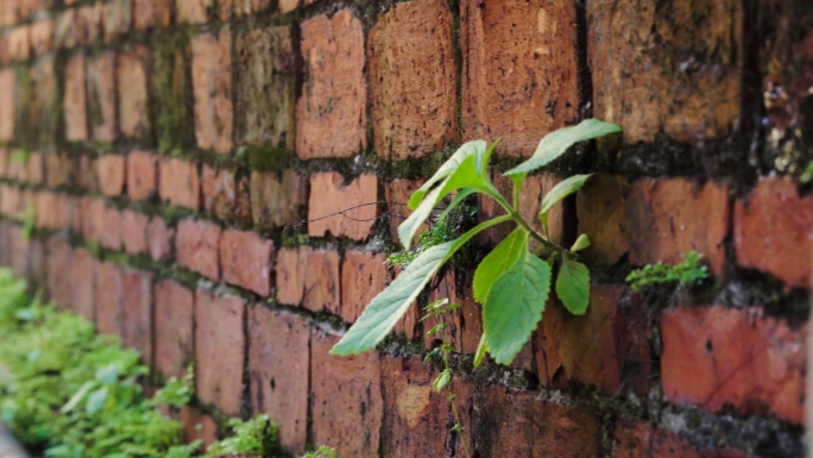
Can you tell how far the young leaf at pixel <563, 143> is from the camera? 1.32 m
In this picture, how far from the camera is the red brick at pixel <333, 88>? 1.83 m
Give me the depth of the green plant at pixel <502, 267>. 1.39 m
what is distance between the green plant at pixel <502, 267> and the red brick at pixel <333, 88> 0.54 m
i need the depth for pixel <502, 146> 1.50 m
